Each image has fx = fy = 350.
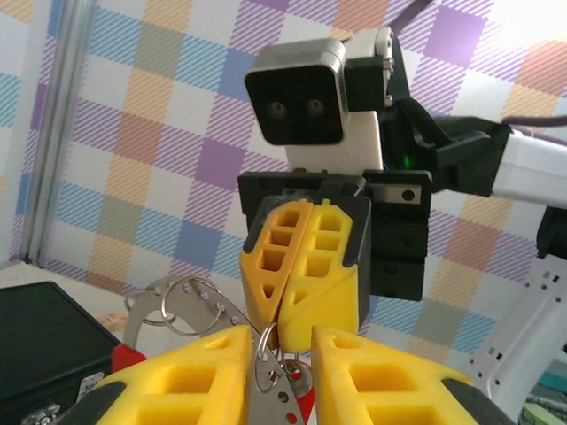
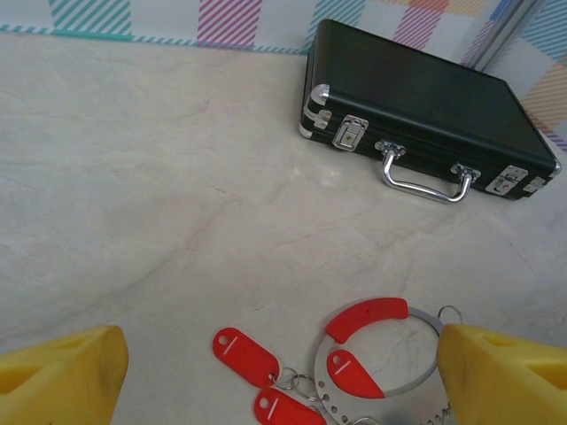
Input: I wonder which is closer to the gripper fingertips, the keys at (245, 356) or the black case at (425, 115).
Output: the keys
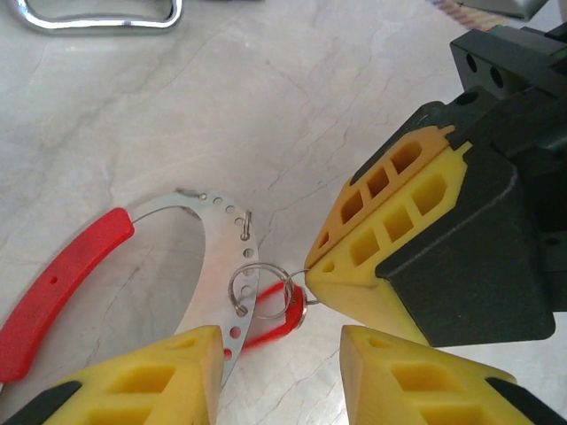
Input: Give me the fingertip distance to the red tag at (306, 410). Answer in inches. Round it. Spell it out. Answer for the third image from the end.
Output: two inches
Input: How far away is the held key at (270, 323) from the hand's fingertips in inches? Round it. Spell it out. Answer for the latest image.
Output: three inches
